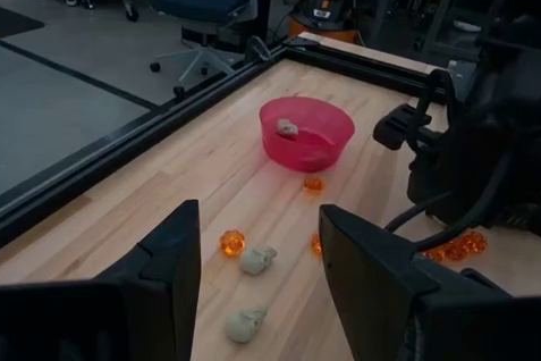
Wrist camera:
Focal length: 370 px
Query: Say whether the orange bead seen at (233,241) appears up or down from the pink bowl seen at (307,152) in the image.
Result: down
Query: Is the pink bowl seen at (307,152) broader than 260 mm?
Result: nope
